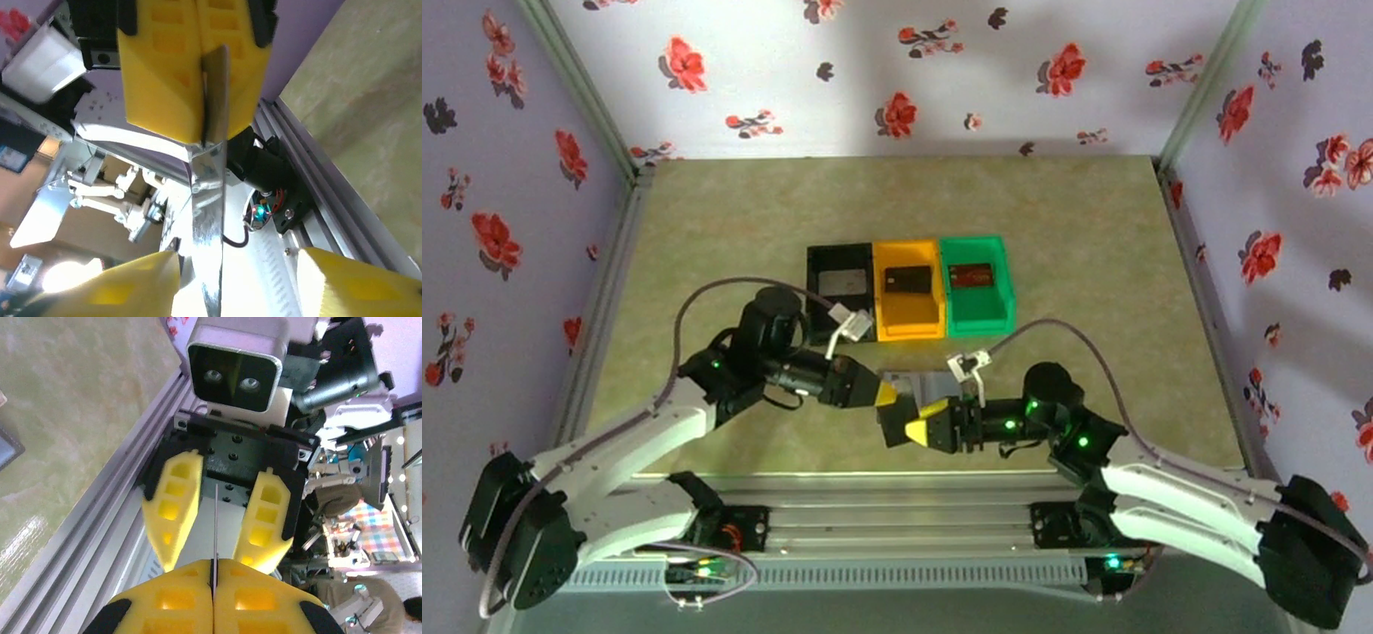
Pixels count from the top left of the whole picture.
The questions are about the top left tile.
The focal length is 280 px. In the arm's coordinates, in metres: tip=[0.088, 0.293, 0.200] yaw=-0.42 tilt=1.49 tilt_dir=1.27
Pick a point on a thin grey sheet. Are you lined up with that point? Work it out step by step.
Thin grey sheet: at (210, 217)
Going straight down, the gripper lands at: (238, 262)
Gap right in the image ≈ 0.005 m, ignoring height (the point only appears left of the landing spot because of the viewpoint)
Gap up in the image ≈ 0.009 m
Image right, in the arm's axes = (cos(yaw), sin(yaw)) = (cos(-0.42), sin(-0.42)) = (0.913, -0.408)
Image up, in the arm's axes = (-sin(yaw), cos(yaw)) = (0.408, 0.913)
Move = gap right × image right + gap up × image up = 0.005 × (0.913, -0.408) + 0.009 × (0.408, 0.913) = (0.008, 0.006) m
Target = tip + move = (0.088, 0.293) + (0.008, 0.006) = (0.096, 0.299) m
Distance to move = √(0.008² + 0.006²) = 0.010 m
Lined up (within 0.02 m)? 0.010 < 0.02, so yes
